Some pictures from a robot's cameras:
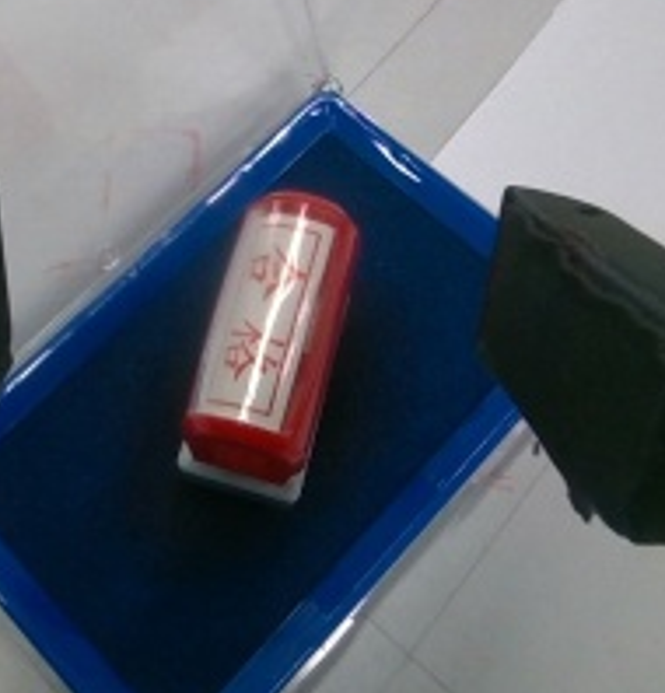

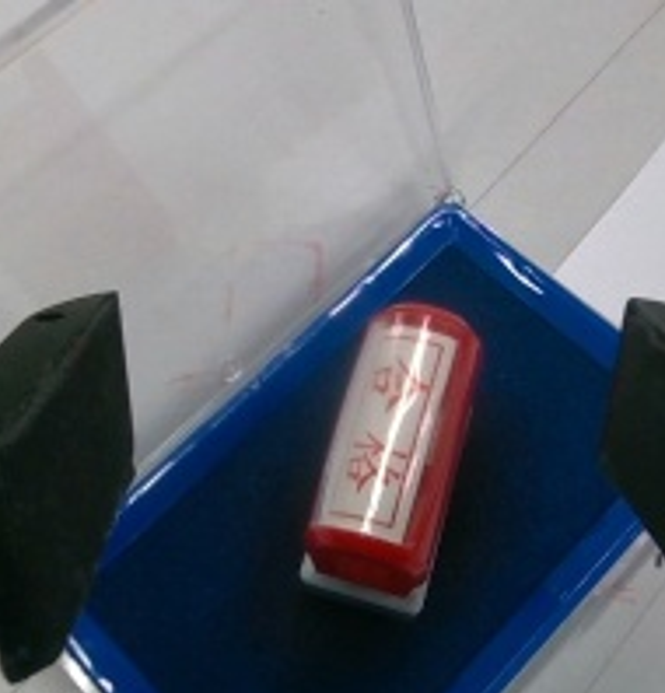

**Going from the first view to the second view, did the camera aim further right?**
no

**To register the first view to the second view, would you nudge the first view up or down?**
down

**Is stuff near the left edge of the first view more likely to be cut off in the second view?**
no

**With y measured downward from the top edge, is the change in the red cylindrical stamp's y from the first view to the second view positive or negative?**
positive

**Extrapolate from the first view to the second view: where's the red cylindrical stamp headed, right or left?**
right

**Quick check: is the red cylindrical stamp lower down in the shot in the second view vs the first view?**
yes

